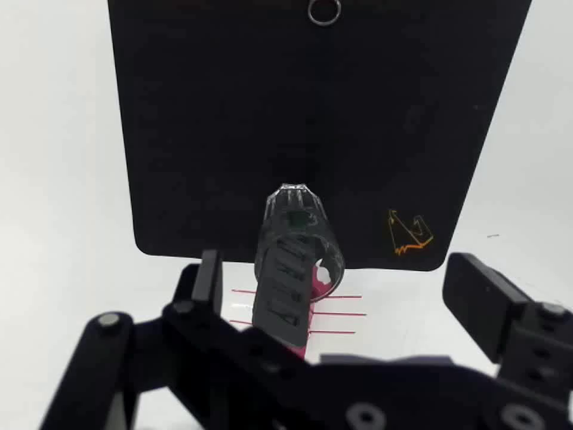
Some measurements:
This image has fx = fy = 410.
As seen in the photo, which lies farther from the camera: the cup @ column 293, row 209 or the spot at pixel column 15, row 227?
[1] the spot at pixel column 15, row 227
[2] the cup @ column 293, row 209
[1] the spot at pixel column 15, row 227

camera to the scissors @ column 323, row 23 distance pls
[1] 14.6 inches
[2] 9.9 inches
[1] 14.6 inches

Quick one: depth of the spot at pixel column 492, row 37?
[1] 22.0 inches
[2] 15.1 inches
[2] 15.1 inches

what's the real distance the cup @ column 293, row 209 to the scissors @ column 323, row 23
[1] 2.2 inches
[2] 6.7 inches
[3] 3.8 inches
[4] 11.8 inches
[2] 6.7 inches

